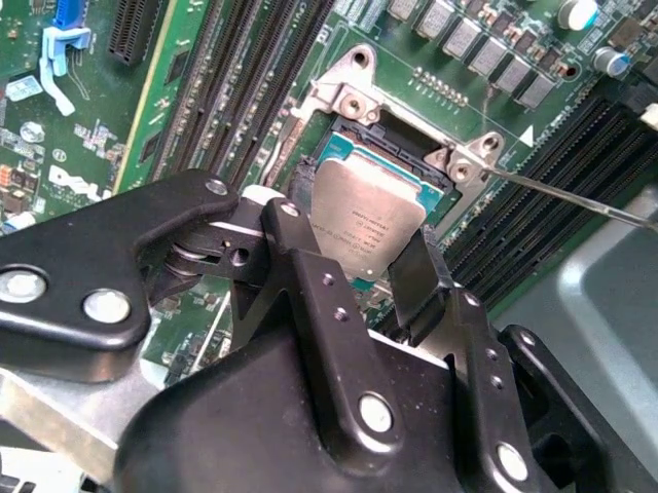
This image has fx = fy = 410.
range offset pixel (170,372) behind the cpu at (365,210) (inches) = 2.9
range offset pixel (540,268) behind pixel (268,138) (inches) = 1.1
range offset the thin locking lever at (576,199) behind pixel (332,396) (inches) = 1.9
